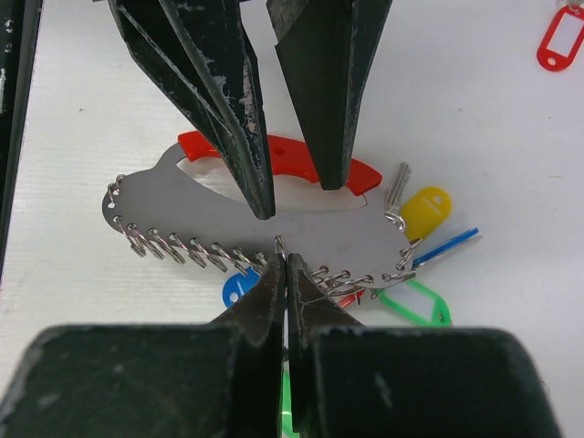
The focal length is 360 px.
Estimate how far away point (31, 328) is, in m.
0.195
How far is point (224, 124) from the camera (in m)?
0.108
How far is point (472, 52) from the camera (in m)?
0.228
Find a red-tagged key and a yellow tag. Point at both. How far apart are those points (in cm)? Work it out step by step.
Red-tagged key: at (564, 36), depth ≈ 23.0 cm
Yellow tag: at (426, 210), depth ≈ 20.9 cm
Difference across the image ≈ 15.1 cm
Depth difference = 23.0 - 20.9 = 2.1 cm
Straight-line distance = √(difference across the image² + depth difference²) = √(15.1² + 2.1²) = 15.2 cm
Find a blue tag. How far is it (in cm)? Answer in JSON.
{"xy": [238, 285], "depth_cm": 20.0}
